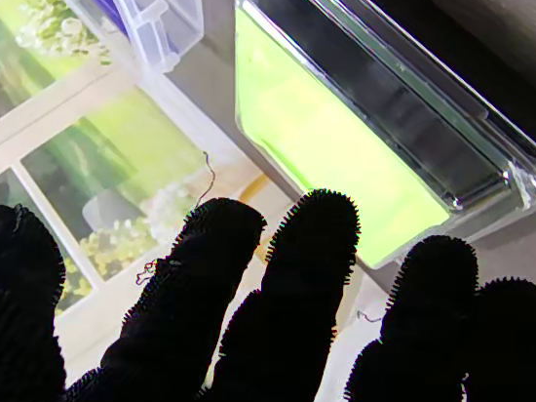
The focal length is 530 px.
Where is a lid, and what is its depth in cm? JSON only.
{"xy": [364, 119], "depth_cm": 20.3}
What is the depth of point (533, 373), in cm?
10.1
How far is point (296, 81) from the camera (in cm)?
22.8
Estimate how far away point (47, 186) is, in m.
0.59
